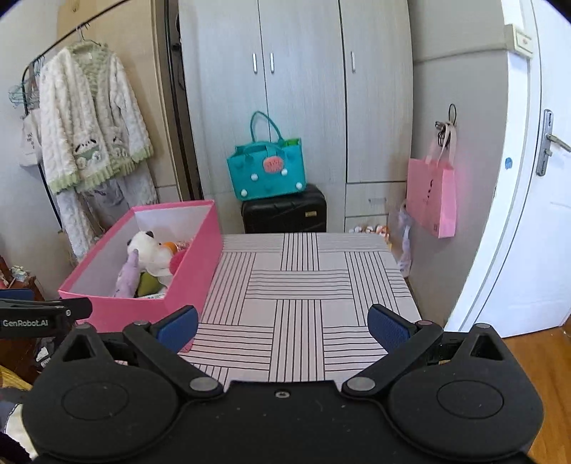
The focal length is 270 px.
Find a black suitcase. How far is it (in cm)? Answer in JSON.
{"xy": [286, 211], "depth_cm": 107.0}
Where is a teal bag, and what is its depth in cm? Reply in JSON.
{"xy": [268, 171], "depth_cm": 101.0}
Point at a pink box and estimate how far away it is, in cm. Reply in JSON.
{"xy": [193, 275], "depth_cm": 37.6}
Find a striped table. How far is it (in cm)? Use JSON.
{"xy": [303, 286], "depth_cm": 45.4}
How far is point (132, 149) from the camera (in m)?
1.035
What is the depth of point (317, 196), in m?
1.093
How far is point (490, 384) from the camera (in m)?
0.042
